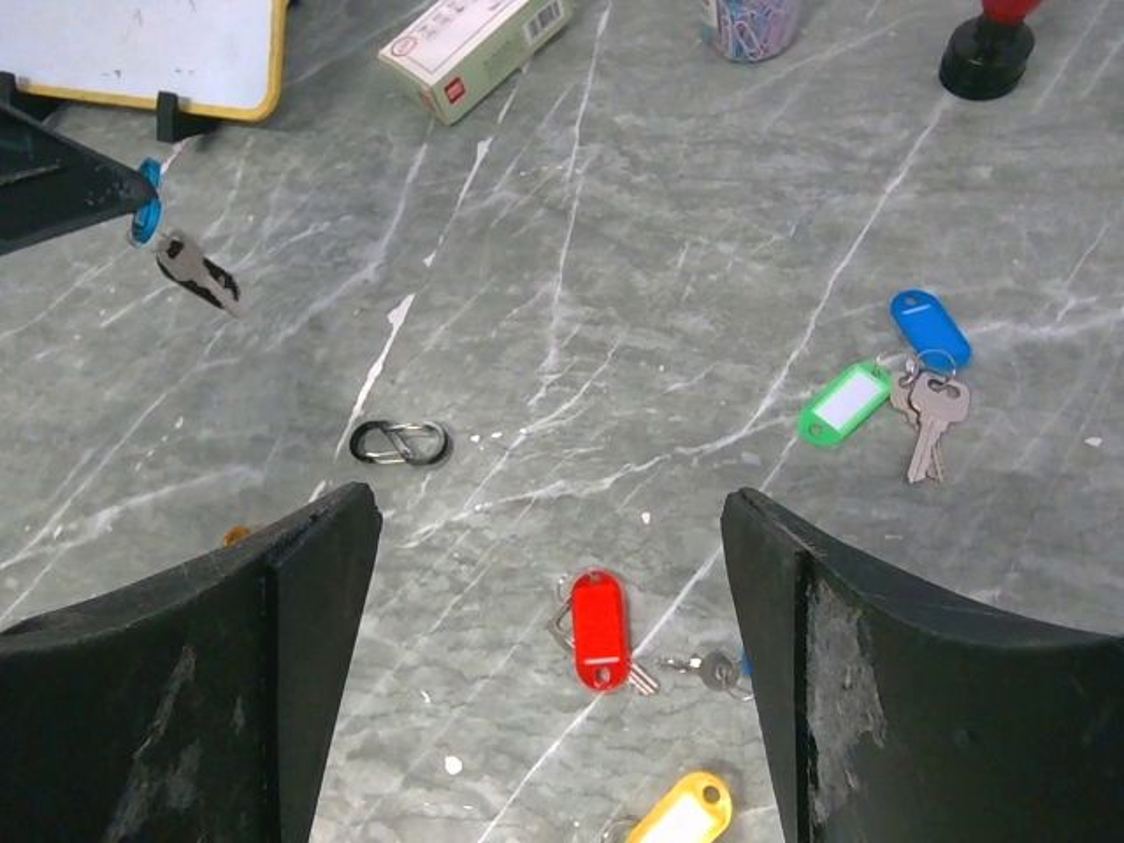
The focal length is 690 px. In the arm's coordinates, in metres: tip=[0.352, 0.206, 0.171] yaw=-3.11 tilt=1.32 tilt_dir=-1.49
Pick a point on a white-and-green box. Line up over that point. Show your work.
White-and-green box: at (466, 44)
Going straight down, the gripper lands at: (643, 614)
Error right in the image ≈ -0.088 m
Error up in the image ≈ 0.325 m
Image right, in the arm's axes = (cos(yaw), sin(yaw)) = (cos(-3.11), sin(-3.11)) = (-1.000, -0.032)
Image up, in the arm's axes = (-sin(yaw), cos(yaw)) = (0.032, -1.000)
Move = error right · image right + error up · image up = -0.088 · (-1.000, -0.032) + 0.325 · (0.032, -1.000) = (0.098, -0.322) m
New position = tip + move = (0.352, 0.206) + (0.098, -0.322) = (0.450, -0.116) m
Length of the move = √(0.098² + (-0.322)²) = 0.337 m
Already lined up (within 0.02 m)? 0.337 ≥ 0.02, so no
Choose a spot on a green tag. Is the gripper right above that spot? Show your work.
Green tag: at (856, 394)
Going straight down, the gripper lands at: (643, 614)
Error right in the image ≈ 0.100 m
Error up in the image ≈ 0.093 m
Image right, in the arm's axes = (cos(yaw), sin(yaw)) = (cos(-3.11), sin(-3.11)) = (-1.000, -0.032)
Image up, in the arm's axes = (-sin(yaw), cos(yaw)) = (0.032, -1.000)
Move = error right · image right + error up · image up = 0.100 · (-1.000, -0.032) + 0.093 · (0.032, -1.000) = (-0.097, -0.096) m
New position = tip + move = (0.352, 0.206) + (-0.097, -0.096) = (0.255, 0.110) m
Length of the move = √((-0.097)² + (-0.096)²) = 0.136 m
Lined up (within 0.02 m)? 0.136 ≥ 0.02, so no
